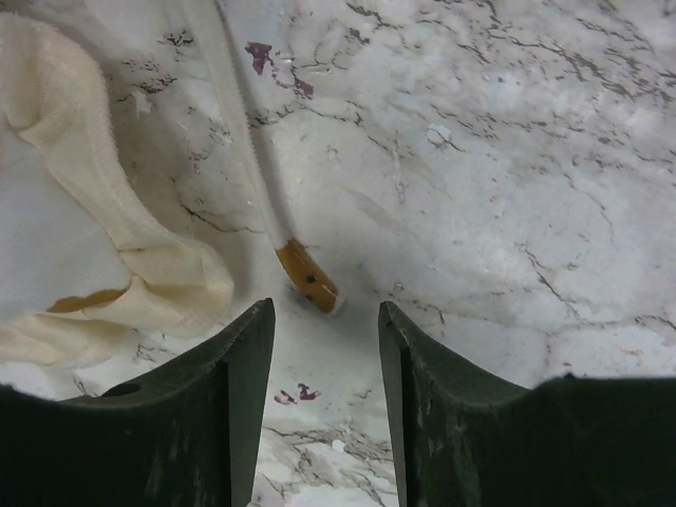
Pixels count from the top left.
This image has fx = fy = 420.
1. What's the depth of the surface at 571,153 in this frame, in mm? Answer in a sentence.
The surface at 571,153 is at a depth of 128 mm.
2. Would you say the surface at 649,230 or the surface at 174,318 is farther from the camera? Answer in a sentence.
Ranking the surface at 649,230 and the surface at 174,318 by depth, the farther comes out as the surface at 174,318.
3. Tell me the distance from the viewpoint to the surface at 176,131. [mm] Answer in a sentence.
The scene depth at the surface at 176,131 is 143 mm.
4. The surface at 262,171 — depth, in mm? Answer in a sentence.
The z-distance from the camera to the surface at 262,171 is 145 mm.
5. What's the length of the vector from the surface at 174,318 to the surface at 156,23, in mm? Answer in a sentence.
From the surface at 174,318 to the surface at 156,23 it is 100 mm.
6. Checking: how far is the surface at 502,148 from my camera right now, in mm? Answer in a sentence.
The camera sees the surface at 502,148 at a depth of 130 mm.
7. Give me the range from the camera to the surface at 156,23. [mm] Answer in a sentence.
Relative to the camera, the surface at 156,23 sits at a depth of 130 mm.
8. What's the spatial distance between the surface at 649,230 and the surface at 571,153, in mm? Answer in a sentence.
The estimated distance from the surface at 571,153 to the surface at 649,230 is 38 mm.
